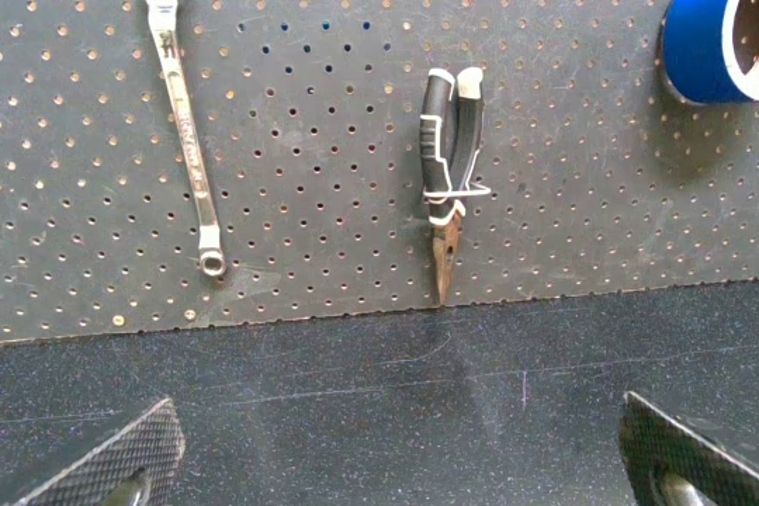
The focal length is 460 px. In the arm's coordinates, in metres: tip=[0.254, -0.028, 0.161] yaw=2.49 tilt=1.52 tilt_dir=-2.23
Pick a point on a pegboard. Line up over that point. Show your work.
Pegboard: at (582, 211)
Spot straight below the gripper: below the picture
Gap right in the picture ~ 0.137 m
Gap up in the picture ~ 0.271 m
Picture right, in the arm's axes = (cos(yaw), sin(yaw)) = (cos(2.49), sin(2.49)) = (-0.795, 0.606)
Picture up, in the arm's axes = (-sin(yaw), cos(yaw)) = (-0.606, -0.795)
Move = gap right * picture right + gap up * picture up = 0.137 * (-0.795, 0.606) + 0.271 * (-0.606, -0.795) = (-0.273, -0.132) m
New position = tip + move = (0.254, -0.028) + (-0.273, -0.132) = (-0.019, -0.160) m
Length of the move = sqrt((-0.273)**2 + (-0.132)**2) = 0.303 m
Lined up to begin with (within 0.02 m)? 0.303 >= 0.02, so no
